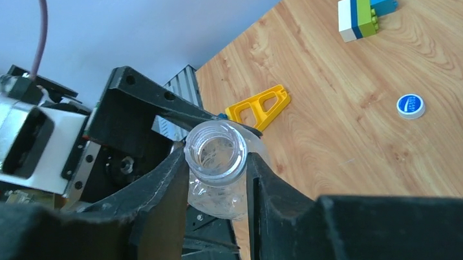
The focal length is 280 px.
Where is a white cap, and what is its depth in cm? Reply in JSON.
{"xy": [410, 105], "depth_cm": 35.0}
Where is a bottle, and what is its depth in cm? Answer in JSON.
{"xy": [221, 142], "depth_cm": 14.3}
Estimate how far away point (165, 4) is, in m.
0.579
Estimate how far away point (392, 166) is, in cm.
35.0
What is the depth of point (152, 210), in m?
0.078
